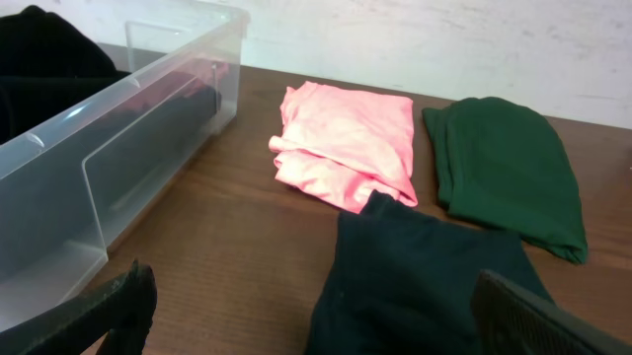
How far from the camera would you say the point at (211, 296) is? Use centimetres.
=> Looking through the camera, the point at (211, 296) is about 24.7 centimeters away.
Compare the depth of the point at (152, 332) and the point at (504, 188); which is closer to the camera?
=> Of the point at (152, 332) and the point at (504, 188), the one in front from the camera's view is the point at (152, 332).
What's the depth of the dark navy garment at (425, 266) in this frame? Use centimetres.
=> The estimated depth of the dark navy garment at (425, 266) from the camera is 25.8 centimeters.
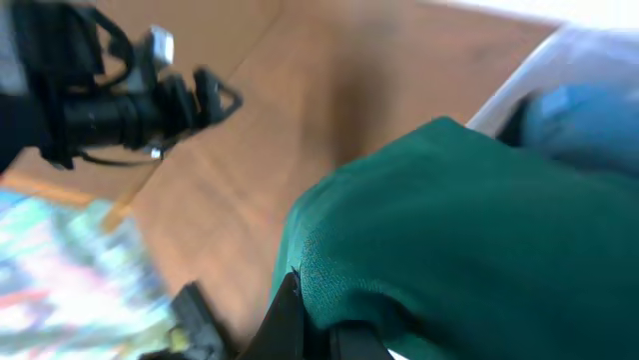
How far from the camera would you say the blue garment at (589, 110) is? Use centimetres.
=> Looking through the camera, the blue garment at (589, 110) is about 29.7 centimeters away.
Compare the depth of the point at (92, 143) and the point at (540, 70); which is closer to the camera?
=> Of the point at (92, 143) and the point at (540, 70), the one in front from the camera's view is the point at (92, 143).
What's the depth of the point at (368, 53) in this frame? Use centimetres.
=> The estimated depth of the point at (368, 53) from the camera is 64.7 centimeters.
